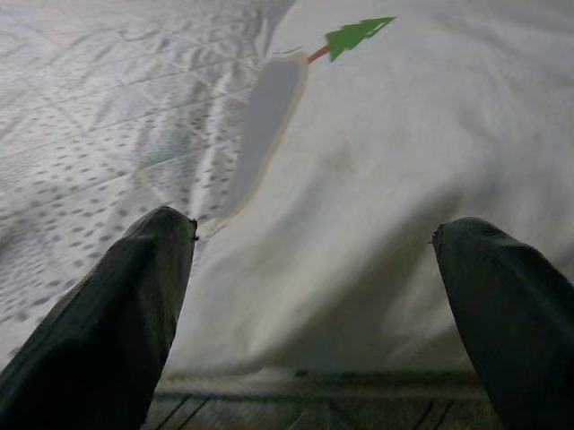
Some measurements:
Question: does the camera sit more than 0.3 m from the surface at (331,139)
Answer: no

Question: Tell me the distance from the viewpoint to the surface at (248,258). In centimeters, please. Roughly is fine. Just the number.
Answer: 15

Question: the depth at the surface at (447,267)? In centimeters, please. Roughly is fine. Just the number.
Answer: 10

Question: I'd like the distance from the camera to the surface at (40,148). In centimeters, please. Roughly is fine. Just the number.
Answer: 38

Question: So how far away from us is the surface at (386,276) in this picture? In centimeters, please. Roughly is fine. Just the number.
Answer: 14

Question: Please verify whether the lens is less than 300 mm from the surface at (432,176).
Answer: yes

